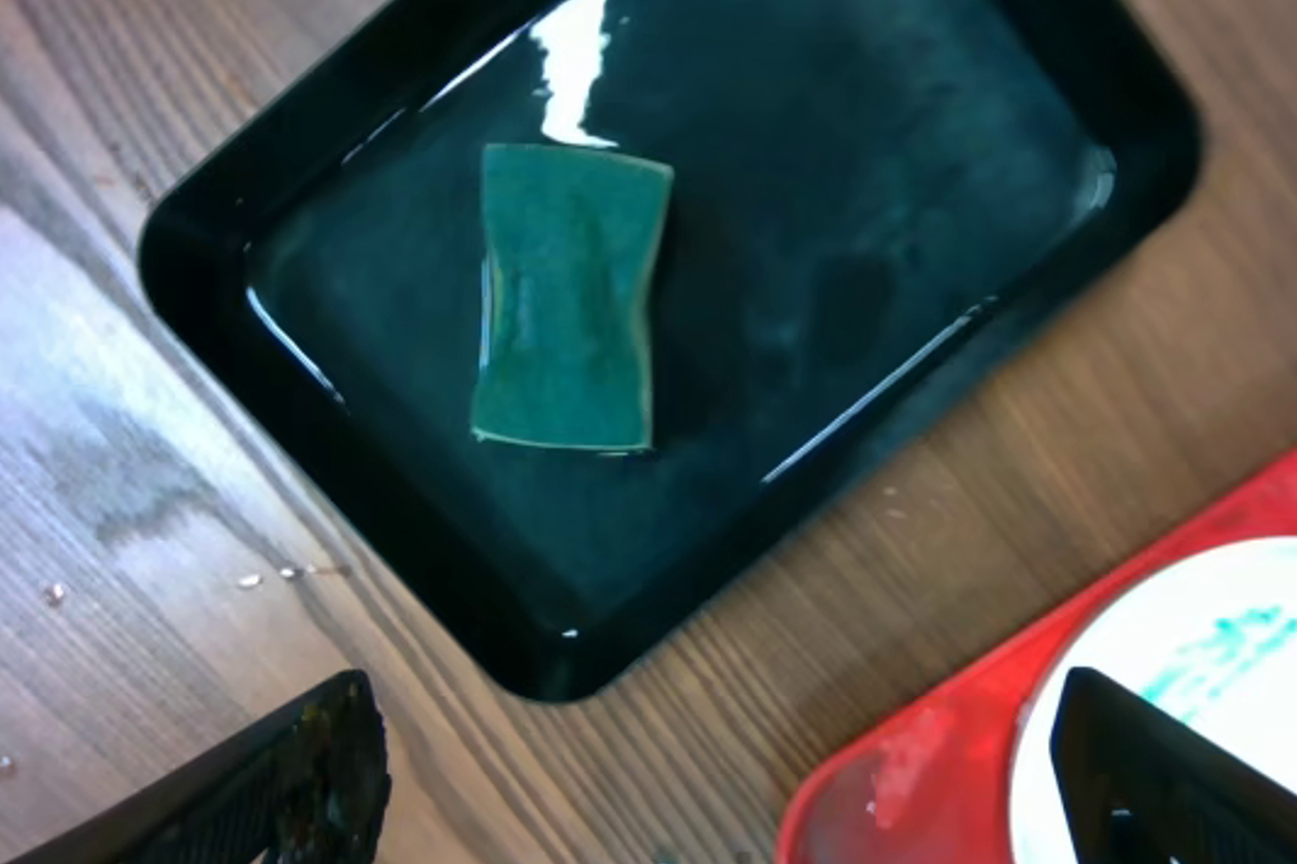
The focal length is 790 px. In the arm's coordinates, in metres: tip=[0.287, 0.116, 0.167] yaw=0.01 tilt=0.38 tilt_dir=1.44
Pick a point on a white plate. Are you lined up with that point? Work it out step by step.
White plate: pixel (1290, 641)
Where the gripper would land: (690, 491)
Error right in the image ≈ 0.219 m
Error up in the image ≈ -0.054 m
Image right, in the arm's axes = (cos(yaw), sin(yaw)) = (cos(0.01), sin(0.01)) = (1.000, 0.010)
Image up, in the arm's axes = (-sin(yaw), cos(yaw)) = (-0.010, 1.000)
Move = error right × image right + error up × image up = 0.219 × (1.000, 0.010) + (-0.054) × (-0.010, 1.000) = (0.220, -0.052) m
New position = tip + move = (0.287, 0.116) + (0.220, -0.052) = (0.507, 0.064) m
Length of the move = √(0.220² + (-0.052)²) = 0.226 m
Lined up (within 0.02 m)? 0.226 ≥ 0.02, so no
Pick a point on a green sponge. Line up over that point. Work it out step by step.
Green sponge: pixel (570, 198)
Where the gripper would land: (690, 491)
Error right in the image ≈ -0.036 m
Error up in the image ≈ 0.091 m
Image right, in the arm's axes = (cos(yaw), sin(yaw)) = (cos(0.01), sin(0.01)) = (1.000, 0.010)
Image up, in the arm's axes = (-sin(yaw), cos(yaw)) = (-0.010, 1.000)
Move = error right × image right + error up × image up = -0.036 × (1.000, 0.010) + 0.091 × (-0.010, 1.000) = (-0.037, 0.091) m
New position = tip + move = (0.287, 0.116) + (-0.037, 0.091) = (0.250, 0.207) m
Length of the move = √((-0.037)² + 0.091²) = 0.098 m
Already lined up (within 0.02 m)? 0.098 ≥ 0.02, so no
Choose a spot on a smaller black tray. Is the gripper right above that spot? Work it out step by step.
Smaller black tray: pixel (928, 144)
Where the gripper would land: (690, 491)
Error right in the image ≈ 0.078 m
Error up in the image ≈ 0.117 m
Image right, in the arm's axes = (cos(yaw), sin(yaw)) = (cos(0.01), sin(0.01)) = (1.000, 0.010)
Image up, in the arm's axes = (-sin(yaw), cos(yaw)) = (-0.010, 1.000)
Move = error right × image right + error up × image up = 0.078 × (1.000, 0.010) + 0.117 × (-0.010, 1.000) = (0.077, 0.118) m
New position = tip + move = (0.287, 0.116) + (0.077, 0.118) = (0.364, 0.234) m
Length of the move = √(0.077² + 0.118²) = 0.141 m
Lined up (within 0.02 m)? 0.141 ≥ 0.02, so no
